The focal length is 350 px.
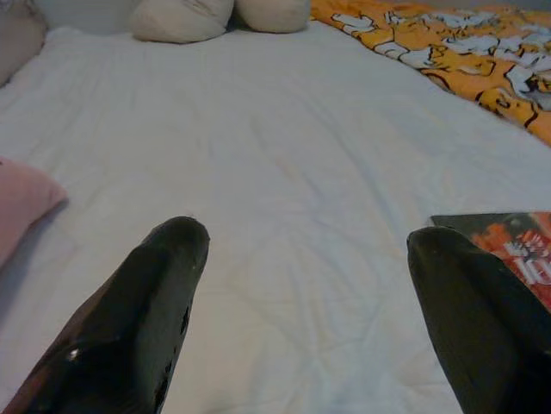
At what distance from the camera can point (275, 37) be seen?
86.7 cm

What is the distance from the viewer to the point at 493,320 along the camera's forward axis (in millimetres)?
64

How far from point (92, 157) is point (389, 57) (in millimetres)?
633

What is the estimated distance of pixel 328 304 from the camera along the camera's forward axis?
0.871ft

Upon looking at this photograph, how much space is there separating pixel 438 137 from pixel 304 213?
0.843 ft

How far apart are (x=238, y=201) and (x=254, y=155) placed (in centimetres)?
9.4

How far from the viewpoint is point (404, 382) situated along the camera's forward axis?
8.73 inches

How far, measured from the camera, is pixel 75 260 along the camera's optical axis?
283mm

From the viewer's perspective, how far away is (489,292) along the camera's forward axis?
67 millimetres

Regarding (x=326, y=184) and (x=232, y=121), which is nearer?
(x=326, y=184)

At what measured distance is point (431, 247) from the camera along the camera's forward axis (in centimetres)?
9.0

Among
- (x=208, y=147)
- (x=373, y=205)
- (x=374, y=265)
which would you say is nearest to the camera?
(x=374, y=265)

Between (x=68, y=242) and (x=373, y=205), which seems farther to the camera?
(x=373, y=205)

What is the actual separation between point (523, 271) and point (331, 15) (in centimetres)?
93.2

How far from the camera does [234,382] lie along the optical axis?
0.217 m

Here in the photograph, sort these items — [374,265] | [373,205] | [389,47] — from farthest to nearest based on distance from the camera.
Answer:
1. [389,47]
2. [373,205]
3. [374,265]

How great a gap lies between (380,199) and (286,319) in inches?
7.06

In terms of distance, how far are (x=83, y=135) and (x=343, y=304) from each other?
0.401m

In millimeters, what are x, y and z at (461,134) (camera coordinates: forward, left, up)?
(489, -254, 105)

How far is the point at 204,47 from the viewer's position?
801mm

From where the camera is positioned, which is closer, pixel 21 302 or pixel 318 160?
pixel 21 302

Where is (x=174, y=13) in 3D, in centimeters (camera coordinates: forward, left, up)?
(81.2, 24.7, 45.9)

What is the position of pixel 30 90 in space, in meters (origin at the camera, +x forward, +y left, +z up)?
(0.577, 0.414, 0.199)
